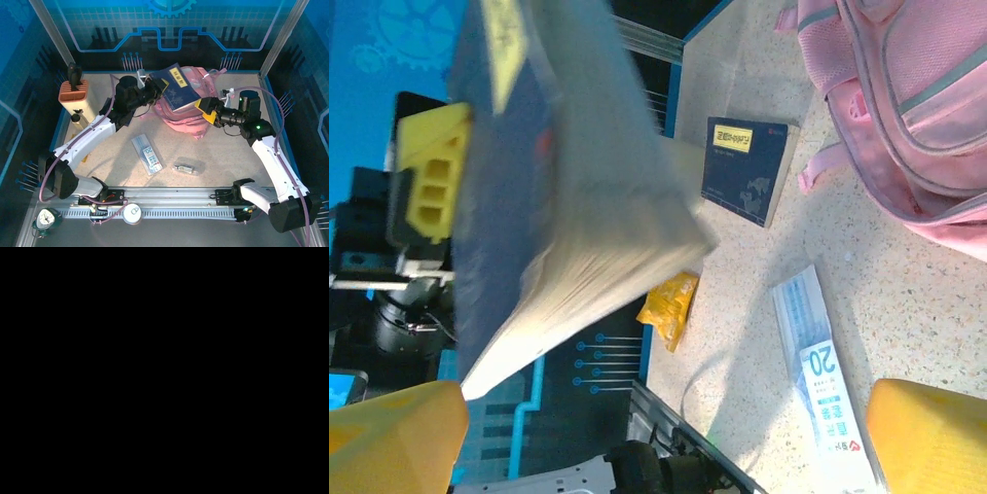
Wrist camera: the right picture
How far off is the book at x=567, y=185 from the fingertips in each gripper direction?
Looks like 21 millimetres to the left, 47 millimetres up and 14 millimetres forward.
